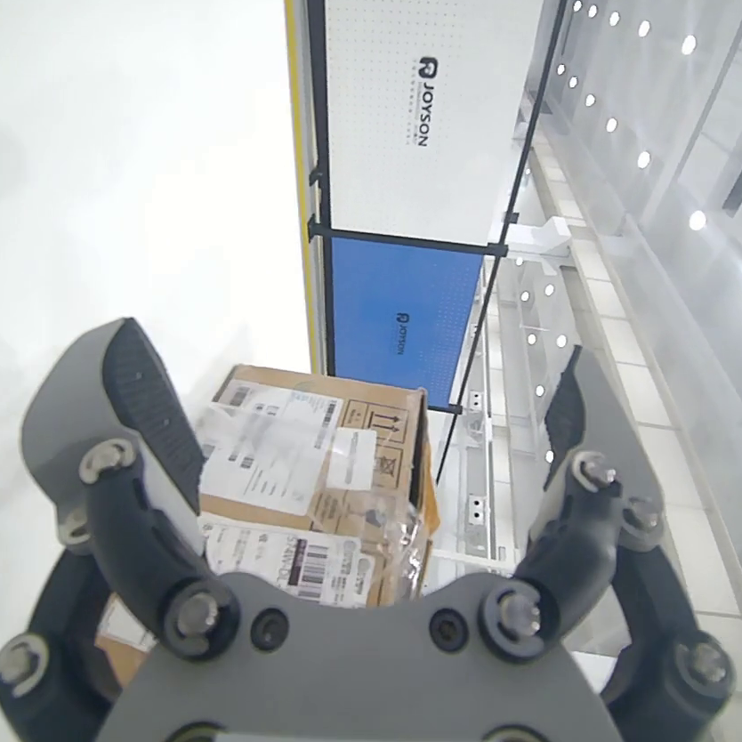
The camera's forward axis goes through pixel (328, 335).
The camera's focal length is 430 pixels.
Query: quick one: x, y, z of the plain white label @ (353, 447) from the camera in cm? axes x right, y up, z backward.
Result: -0.7, -8.3, -30.2
